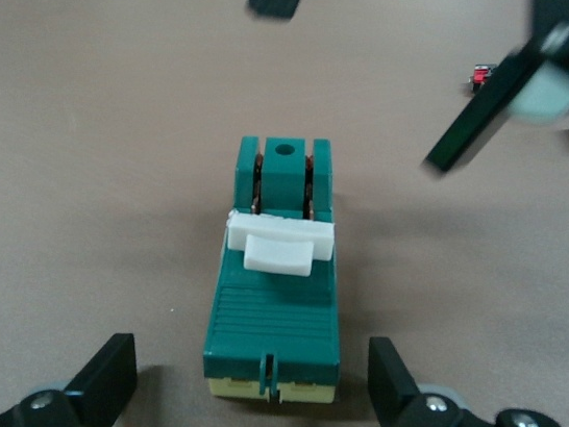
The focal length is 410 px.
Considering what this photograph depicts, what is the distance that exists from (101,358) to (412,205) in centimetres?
17.1

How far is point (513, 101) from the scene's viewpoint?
135mm

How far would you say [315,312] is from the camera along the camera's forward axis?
5.42 inches

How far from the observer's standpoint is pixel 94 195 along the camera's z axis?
0.229m

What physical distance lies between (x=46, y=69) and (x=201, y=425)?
35.3 centimetres

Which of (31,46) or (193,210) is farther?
(31,46)

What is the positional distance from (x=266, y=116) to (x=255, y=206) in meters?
0.143

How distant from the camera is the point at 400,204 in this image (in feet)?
0.746

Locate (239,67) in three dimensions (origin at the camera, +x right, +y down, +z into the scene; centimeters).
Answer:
(-4.1, -13.4, 36.5)

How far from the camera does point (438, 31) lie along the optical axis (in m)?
0.445

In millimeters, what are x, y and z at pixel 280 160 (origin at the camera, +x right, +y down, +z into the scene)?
(-2, -23, 174)

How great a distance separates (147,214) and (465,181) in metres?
0.186

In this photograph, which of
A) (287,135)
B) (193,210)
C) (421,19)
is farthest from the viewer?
(421,19)

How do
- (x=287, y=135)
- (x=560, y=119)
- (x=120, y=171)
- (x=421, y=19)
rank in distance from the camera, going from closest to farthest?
(x=120, y=171), (x=287, y=135), (x=560, y=119), (x=421, y=19)

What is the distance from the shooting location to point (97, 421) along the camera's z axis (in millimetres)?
120

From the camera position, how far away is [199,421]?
140 millimetres

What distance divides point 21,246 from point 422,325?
0.636 feet

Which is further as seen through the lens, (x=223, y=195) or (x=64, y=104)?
(x=64, y=104)

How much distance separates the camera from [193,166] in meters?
0.251

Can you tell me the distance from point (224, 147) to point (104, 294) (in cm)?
12.6

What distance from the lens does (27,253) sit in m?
0.195

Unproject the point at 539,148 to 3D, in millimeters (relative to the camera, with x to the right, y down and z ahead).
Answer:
(172, -44, 273)

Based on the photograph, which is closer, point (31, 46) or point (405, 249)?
point (405, 249)
